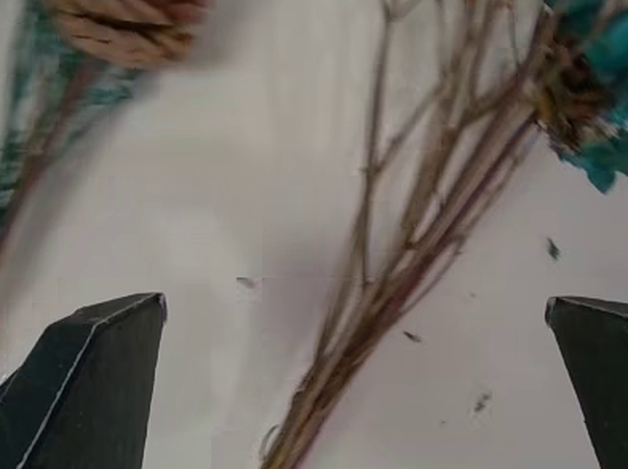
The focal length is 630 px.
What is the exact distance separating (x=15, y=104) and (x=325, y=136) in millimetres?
85

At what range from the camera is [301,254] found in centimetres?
17.1

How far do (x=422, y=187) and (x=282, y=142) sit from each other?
4.1 centimetres

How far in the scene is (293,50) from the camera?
182mm

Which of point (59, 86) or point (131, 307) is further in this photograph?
point (59, 86)

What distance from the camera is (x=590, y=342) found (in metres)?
0.09

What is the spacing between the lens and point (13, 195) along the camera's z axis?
15.9cm

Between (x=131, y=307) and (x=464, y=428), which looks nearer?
(x=131, y=307)

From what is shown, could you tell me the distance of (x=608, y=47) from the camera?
163mm

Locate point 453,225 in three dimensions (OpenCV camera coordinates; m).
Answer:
(0.038, -0.002, 0.174)

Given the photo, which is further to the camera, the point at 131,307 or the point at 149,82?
the point at 149,82

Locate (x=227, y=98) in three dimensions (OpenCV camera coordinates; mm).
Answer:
(-24, -38, 178)

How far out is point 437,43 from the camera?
0.604ft

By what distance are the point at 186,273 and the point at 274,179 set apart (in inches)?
1.39

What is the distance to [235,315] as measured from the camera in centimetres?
16.7

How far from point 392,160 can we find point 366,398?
0.215 feet

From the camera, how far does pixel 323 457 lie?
161 millimetres

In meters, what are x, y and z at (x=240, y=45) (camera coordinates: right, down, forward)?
(-0.021, -0.054, 0.181)

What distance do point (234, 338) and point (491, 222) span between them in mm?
77

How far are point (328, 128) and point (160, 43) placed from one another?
5.0 cm

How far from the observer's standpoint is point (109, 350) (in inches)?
3.11
